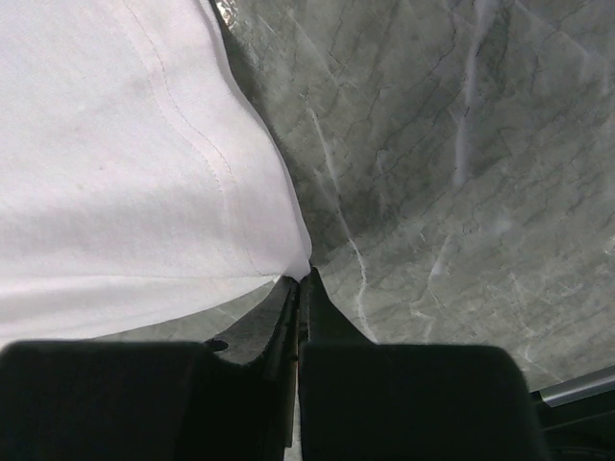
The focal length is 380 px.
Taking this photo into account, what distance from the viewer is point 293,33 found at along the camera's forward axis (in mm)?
108

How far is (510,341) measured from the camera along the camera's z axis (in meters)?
0.181

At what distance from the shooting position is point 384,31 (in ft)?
0.348

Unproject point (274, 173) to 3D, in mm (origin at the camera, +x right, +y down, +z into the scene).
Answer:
(-15, -20, 135)

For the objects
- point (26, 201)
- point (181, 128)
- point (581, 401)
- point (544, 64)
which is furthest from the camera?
point (581, 401)

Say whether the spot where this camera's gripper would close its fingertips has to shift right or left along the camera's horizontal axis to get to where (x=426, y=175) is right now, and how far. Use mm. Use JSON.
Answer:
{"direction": "right", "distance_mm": 44}

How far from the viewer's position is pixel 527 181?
130 mm

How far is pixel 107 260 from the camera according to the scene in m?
0.168

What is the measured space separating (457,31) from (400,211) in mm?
62

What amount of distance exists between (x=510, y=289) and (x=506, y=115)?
7.9 centimetres

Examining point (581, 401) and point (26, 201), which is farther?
point (581, 401)

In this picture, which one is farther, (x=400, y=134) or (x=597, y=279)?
(x=597, y=279)

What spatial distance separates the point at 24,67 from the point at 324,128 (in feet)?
0.320

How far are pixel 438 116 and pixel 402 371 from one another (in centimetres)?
10.4

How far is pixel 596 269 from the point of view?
0.150 m

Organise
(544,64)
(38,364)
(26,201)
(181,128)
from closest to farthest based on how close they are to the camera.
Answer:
1. (38,364)
2. (544,64)
3. (181,128)
4. (26,201)

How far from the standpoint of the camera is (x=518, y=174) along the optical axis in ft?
0.421

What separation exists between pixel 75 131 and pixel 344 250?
0.355 ft

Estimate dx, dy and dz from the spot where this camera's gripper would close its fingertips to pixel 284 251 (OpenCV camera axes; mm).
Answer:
(-7, -9, 6)

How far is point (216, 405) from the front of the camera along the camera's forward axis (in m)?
0.040

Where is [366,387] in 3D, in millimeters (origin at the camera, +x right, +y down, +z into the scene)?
(4, 13, 31)

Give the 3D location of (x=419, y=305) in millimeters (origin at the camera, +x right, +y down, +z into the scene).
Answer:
(47, 35, 171)

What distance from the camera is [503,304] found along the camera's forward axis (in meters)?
0.166

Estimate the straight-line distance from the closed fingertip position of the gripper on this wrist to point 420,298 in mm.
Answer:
57

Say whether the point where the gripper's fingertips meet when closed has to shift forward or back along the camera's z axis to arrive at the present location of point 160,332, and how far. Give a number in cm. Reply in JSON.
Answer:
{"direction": "forward", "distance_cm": 5.3}

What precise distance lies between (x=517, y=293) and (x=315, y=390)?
0.516ft
